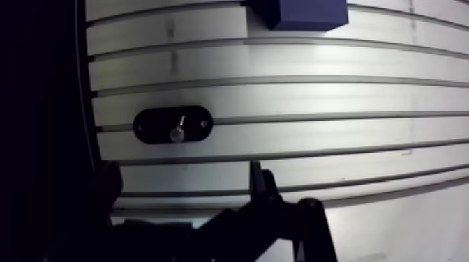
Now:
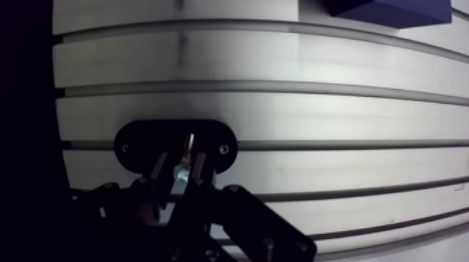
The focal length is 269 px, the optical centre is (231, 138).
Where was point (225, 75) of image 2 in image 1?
[202, 76]
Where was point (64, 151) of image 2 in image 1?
[97, 134]
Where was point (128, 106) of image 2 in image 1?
[141, 100]
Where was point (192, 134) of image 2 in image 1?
[183, 115]
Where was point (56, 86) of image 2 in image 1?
[92, 89]
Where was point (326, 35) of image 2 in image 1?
[270, 43]
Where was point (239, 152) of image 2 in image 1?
[214, 125]
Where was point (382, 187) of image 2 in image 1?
[329, 151]
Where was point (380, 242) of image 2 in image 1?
[337, 197]
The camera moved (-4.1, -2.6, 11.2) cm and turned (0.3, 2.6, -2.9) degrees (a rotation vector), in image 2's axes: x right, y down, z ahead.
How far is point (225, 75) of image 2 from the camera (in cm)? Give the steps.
Same point in image 1: (202, 76)
Lens distortion: small
Corrected for the turn = (202, 76) rotated by (-0.3, -2.6, 2.9) degrees = (193, 75)
Parallax in x = 193 - 225 = -32 px
Pixels from centre = 193 - 231 = -38 px
Depth = (focal length * move right - pixels from centre * move ahead) / parallax = (269 * (-4.1) - (-38) * 11.2) / (-32) = (-1102.9 - (-425.6)) / (-32) = -677.3 / (-32) = 21.2 cm
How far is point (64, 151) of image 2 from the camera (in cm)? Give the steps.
Same point in image 1: (97, 134)
Lens distortion: too large to triangulate
Depth by eye ~ 22.1 cm
